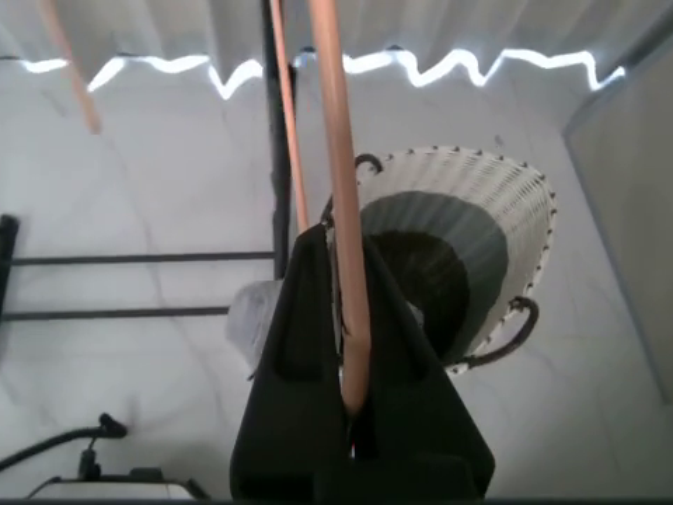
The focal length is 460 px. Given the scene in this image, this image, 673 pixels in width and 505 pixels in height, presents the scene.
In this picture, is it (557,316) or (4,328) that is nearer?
(4,328)

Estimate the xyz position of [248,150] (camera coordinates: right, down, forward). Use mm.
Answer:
(-247, -286, 1260)

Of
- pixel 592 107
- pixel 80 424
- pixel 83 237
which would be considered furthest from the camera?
pixel 592 107

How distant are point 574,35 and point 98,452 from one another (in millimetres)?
1667

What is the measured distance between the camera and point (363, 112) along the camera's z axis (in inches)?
52.71

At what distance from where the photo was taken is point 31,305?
105.1 centimetres

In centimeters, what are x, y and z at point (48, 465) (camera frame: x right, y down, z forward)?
(-63.7, 47.2, 93.7)

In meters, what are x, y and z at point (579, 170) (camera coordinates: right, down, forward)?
(0.683, -0.231, 1.337)

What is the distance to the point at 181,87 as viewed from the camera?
1.308 m

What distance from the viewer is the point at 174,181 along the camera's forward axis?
1205 millimetres

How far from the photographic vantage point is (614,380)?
1.143 meters

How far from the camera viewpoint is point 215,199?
3.934 ft

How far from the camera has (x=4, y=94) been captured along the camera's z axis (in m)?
1.242

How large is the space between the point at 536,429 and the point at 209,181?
101.4 cm

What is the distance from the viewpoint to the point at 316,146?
1.281 metres

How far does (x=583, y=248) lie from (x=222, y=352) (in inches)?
38.58

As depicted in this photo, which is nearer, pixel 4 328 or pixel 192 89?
pixel 4 328

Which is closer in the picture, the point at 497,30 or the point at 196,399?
the point at 196,399

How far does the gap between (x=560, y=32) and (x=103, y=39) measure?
4.267ft

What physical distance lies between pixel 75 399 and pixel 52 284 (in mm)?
295

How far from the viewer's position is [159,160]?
122.1cm

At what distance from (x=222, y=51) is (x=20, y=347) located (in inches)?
36.35

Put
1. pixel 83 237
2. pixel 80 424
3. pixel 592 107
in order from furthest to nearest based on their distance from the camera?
pixel 592 107 > pixel 83 237 > pixel 80 424
